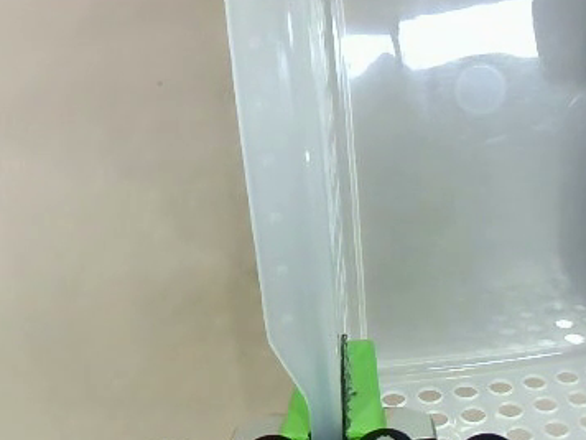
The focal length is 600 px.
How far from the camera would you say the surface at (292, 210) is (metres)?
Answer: 0.097 m
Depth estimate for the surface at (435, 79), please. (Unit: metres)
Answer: 0.169 m
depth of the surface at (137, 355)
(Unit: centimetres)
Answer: 20.9 cm
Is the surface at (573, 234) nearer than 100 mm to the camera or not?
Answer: no
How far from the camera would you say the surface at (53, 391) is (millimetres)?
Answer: 218 mm
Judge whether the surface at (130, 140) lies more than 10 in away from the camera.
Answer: no
